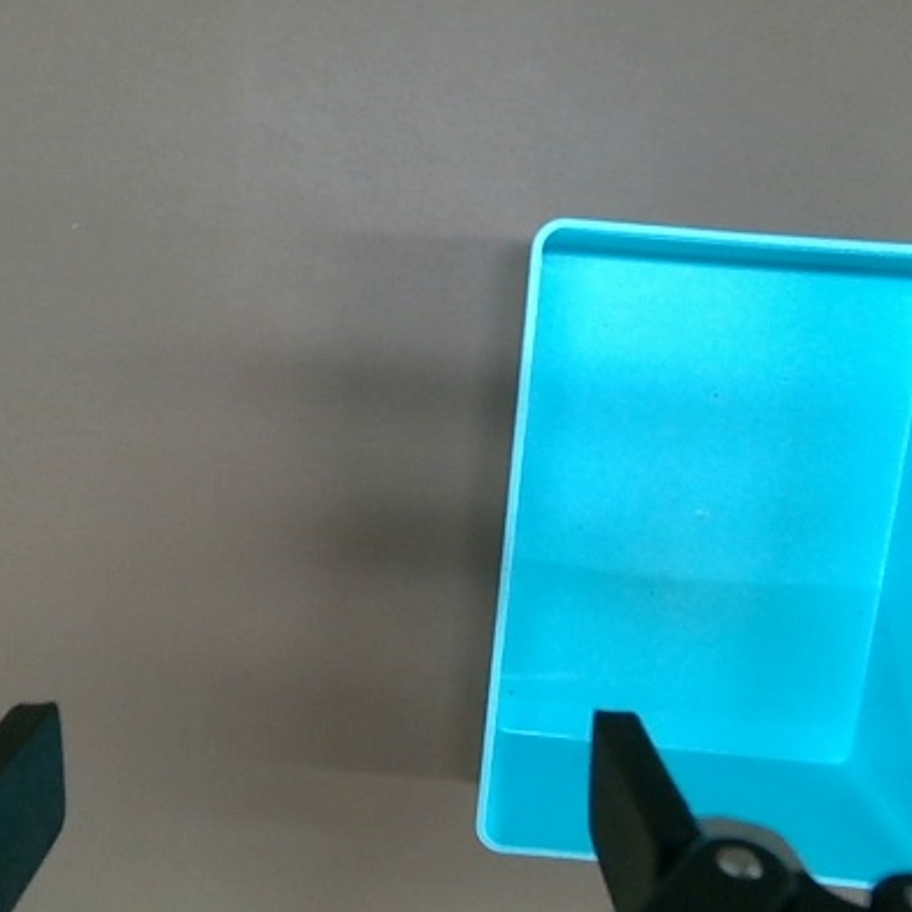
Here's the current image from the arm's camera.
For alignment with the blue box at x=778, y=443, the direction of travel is right.
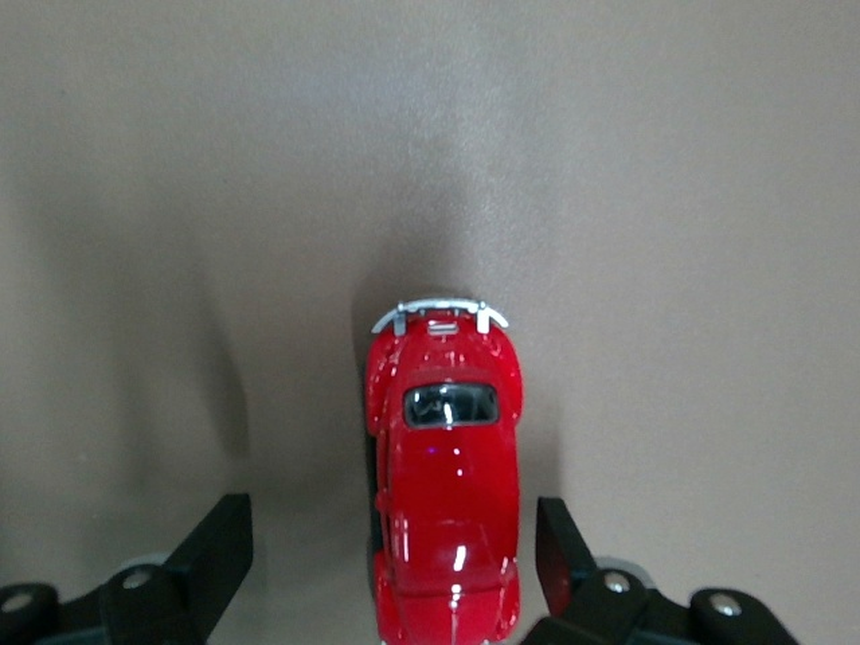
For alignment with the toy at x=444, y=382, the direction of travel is right.
